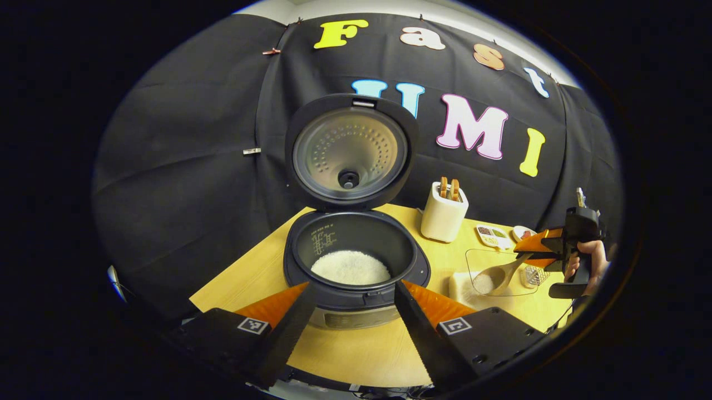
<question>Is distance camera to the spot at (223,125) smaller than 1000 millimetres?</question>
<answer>yes</answer>
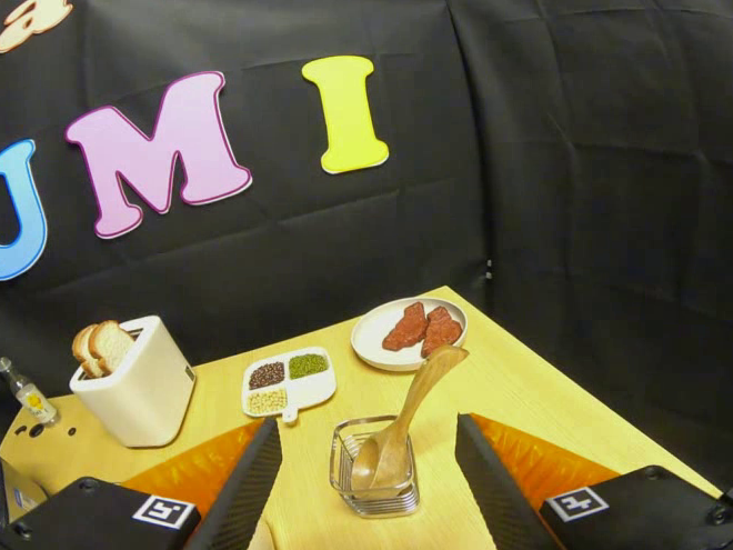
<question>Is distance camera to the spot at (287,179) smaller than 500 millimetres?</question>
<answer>no</answer>
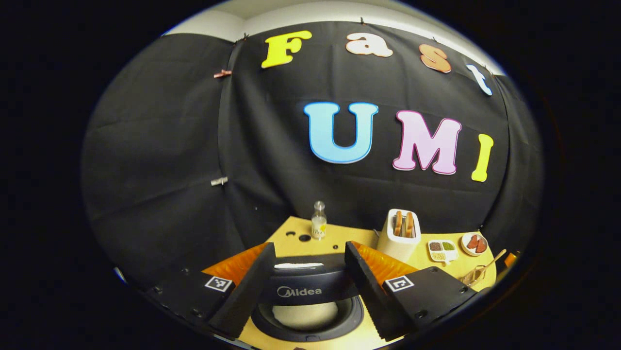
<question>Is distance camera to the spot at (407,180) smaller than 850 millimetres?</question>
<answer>yes</answer>
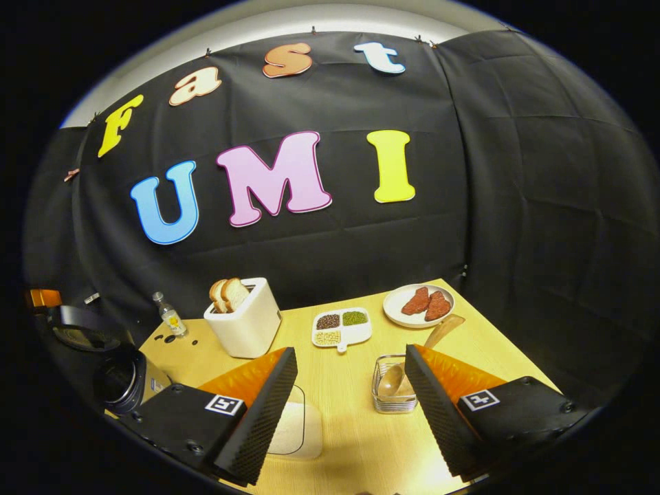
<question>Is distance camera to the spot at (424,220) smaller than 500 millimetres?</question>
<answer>no</answer>
